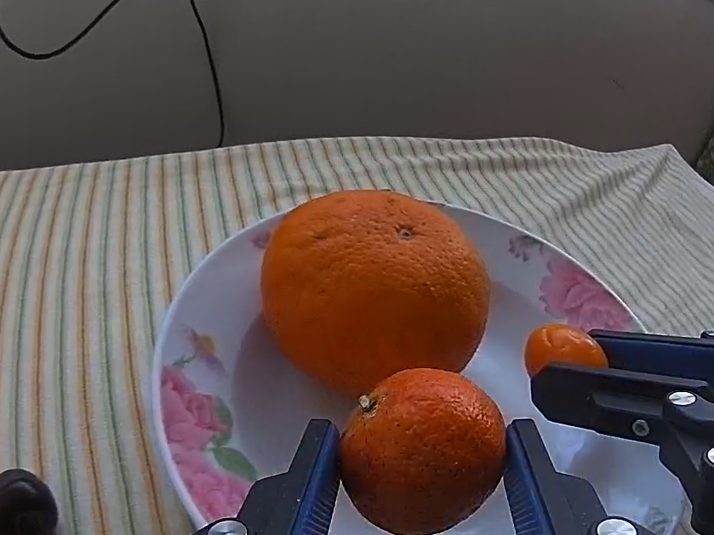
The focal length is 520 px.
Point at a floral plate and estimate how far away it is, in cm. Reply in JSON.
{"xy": [195, 414], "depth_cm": 13.2}
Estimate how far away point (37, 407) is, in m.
0.140
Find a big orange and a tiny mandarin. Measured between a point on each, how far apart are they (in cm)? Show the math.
Big orange: pixel (374, 287), depth ≈ 14.0 cm
Tiny mandarin: pixel (561, 347), depth ≈ 15.5 cm
Offset in the image plane ≈ 5.8 cm
Depth offset = 15.5 − 14.0 = 1.5 cm
Distance = √(offset in the image plane² + depth offset²) = √(5.8² + 1.5²) = 6.0 cm
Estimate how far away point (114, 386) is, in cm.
15.7
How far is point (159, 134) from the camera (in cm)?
42.9
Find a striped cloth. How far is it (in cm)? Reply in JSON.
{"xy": [6, 278], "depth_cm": 17.0}
